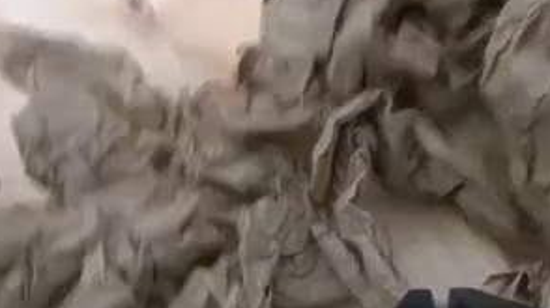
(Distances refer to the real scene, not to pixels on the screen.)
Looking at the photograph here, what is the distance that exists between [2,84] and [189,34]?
0.192ft

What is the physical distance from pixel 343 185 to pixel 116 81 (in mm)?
64

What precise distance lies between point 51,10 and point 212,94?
9.3 cm

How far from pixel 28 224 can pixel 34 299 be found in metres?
0.017

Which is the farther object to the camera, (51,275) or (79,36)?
(79,36)

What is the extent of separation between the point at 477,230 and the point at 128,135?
3.39 inches

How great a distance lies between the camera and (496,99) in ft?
0.393

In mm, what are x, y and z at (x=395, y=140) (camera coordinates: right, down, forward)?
(27, -3, 133)

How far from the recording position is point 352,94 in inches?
5.38

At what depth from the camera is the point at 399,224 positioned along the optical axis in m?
0.140

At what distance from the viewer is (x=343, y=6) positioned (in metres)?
0.142

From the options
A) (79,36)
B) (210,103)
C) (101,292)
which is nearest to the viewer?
(101,292)

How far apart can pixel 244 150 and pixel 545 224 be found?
6.9cm

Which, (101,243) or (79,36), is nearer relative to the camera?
(101,243)

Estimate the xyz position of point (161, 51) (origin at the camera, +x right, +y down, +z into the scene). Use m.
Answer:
(-0.033, -0.030, 0.194)

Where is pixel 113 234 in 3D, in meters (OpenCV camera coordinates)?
(-0.032, 0.017, 0.128)

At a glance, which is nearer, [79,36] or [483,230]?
[483,230]

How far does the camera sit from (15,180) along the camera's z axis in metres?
0.178

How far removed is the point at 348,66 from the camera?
0.136 meters

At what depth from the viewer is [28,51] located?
164 millimetres

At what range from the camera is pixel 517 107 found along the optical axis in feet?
0.381

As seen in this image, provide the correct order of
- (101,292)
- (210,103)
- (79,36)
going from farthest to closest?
(79,36) → (210,103) → (101,292)

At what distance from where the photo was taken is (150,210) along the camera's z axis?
0.442 ft
